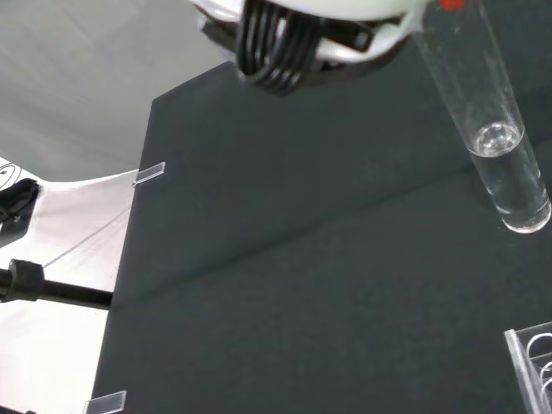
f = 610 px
> Tell me which of pixel (x=291, y=251) and pixel (x=275, y=133) is more distant from the lens.
I think pixel (x=275, y=133).
> how far apart pixel (x=411, y=181) and pixel (x=80, y=64)
Estimated: 1098 millimetres.
> So how far away from us is pixel (x=511, y=66) in this picture?
That's 550 millimetres.
> In terms of distance to the camera, which is greater: pixel (x=80, y=64) or pixel (x=341, y=304)?
Probably pixel (x=80, y=64).
> Pixel (x=275, y=133) from pixel (x=511, y=66), distance?
Close to 249 millimetres.
